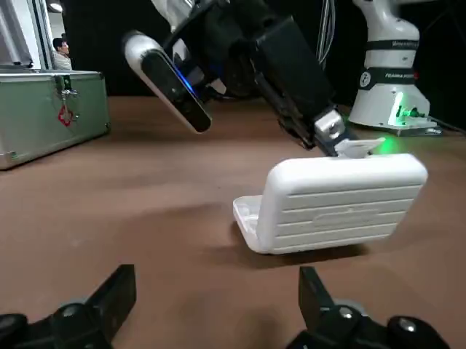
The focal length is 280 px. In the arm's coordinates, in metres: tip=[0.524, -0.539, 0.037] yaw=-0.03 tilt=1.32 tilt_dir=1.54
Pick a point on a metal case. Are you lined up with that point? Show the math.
Metal case: pixel (52, 109)
Going straight down, the gripper lands at: (219, 319)
Offset right in the image ≈ -0.274 m
Offset up in the image ≈ 0.306 m
Image right, in the arm's axes = (cos(yaw), sin(yaw)) = (cos(-0.03), sin(-0.03)) = (1.000, -0.030)
Image up, in the arm's axes = (-sin(yaw), cos(yaw)) = (0.030, 1.000)
Move = offset right × image right + offset up × image up = -0.274 × (1.000, -0.030) + 0.306 × (0.030, 1.000) = (-0.265, 0.314) m
Goal = tip + move = (0.524, -0.539) + (-0.265, 0.314) = (0.259, -0.225) m
Length of the move = √((-0.265)² + 0.314²) = 0.411 m
Lined up (within 0.02 m)? 0.411 ≥ 0.02, so no
